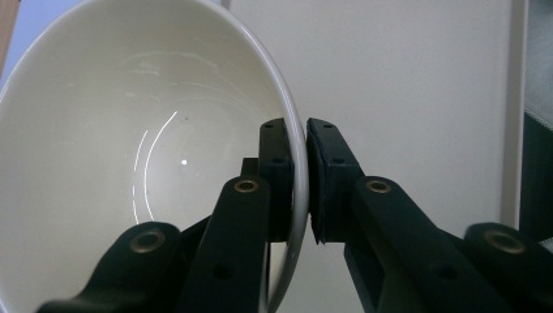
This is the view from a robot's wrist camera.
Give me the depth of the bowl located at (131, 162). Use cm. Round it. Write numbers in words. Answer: eighteen centimetres
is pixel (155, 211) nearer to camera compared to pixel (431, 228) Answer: no
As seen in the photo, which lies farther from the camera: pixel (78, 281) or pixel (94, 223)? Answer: pixel (94, 223)
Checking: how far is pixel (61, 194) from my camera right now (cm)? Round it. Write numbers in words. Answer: sixteen centimetres
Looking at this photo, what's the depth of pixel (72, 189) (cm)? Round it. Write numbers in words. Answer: sixteen centimetres
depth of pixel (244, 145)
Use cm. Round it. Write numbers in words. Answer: seventeen centimetres
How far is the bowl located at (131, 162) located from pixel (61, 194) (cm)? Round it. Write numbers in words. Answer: four centimetres
